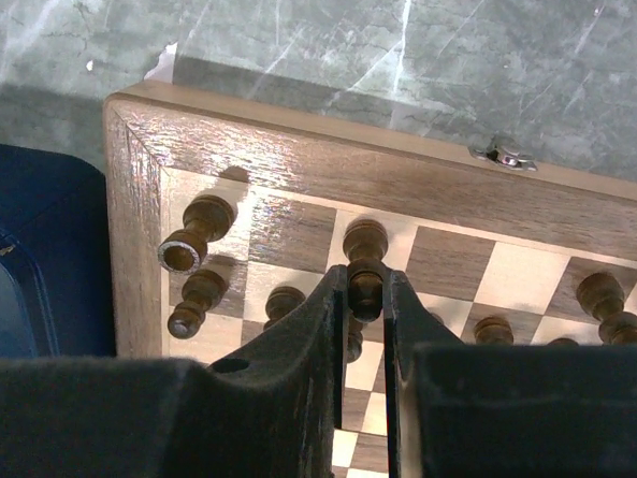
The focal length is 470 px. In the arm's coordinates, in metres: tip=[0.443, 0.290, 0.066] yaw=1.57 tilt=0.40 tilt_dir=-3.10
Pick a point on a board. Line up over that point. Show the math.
Board: at (590, 215)
Where the gripper would land: (374, 239)
Error right in the picture ≈ 0.080 m
Error up in the picture ≈ 0.006 m
Picture right, in the arm's axes = (cos(yaw), sin(yaw)) = (cos(1.57), sin(1.57)) = (0.001, 1.000)
Picture up, in the arm's axes = (-sin(yaw), cos(yaw)) = (-1.000, 0.001)
Move = error right * picture right + error up * picture up = 0.080 * (0.001, 1.000) + 0.006 * (-1.000, 0.001) = (-0.006, 0.080) m
New position = tip + move = (0.443, 0.290) + (-0.006, 0.080) = (0.437, 0.370) m
Distance to move = sqrt((-0.006)^2 + 0.080^2) = 0.080 m
Lined up before the move (within 0.02 m)? 0.080 >= 0.02, so no
